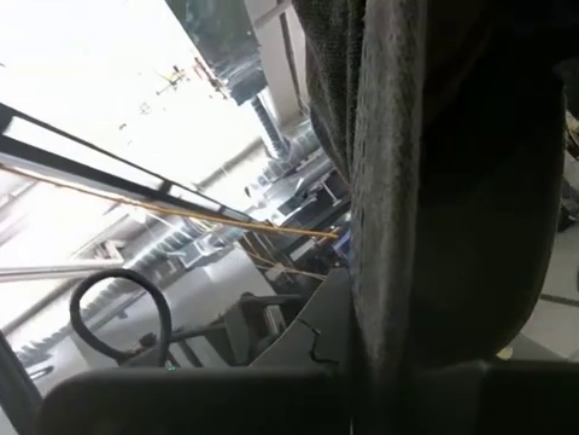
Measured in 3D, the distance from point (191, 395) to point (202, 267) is 5.4 metres.
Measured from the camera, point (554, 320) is 2.9 metres away.
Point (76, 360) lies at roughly 4.9 metres from the camera.
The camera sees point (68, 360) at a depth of 4.9 metres.
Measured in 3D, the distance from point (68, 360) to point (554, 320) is 5.2 metres.
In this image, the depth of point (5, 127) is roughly 1.3 metres.
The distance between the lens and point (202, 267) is 5.3 metres.
